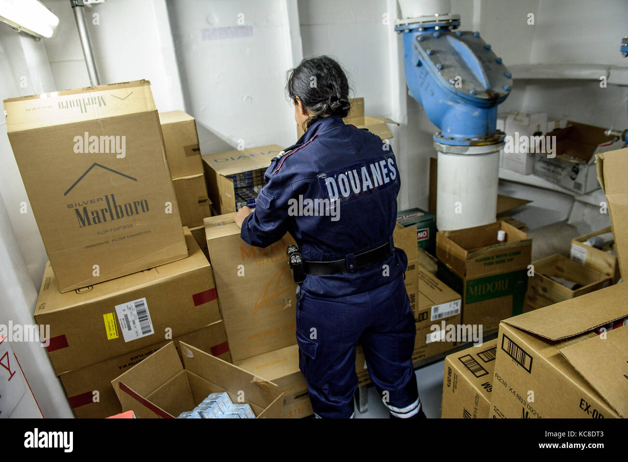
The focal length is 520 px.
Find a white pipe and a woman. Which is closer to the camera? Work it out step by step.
White pipe: pixel (466, 190), depth ≈ 248.2 cm
Woman: pixel (341, 247), depth ≈ 162.8 cm
Compare the depths: 162.8 < 248.2
Answer: woman
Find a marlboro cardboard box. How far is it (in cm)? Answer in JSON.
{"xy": [96, 180], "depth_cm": 161.8}
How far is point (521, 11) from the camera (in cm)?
314.2
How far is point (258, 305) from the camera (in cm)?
193.5
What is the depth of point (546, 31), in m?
3.140
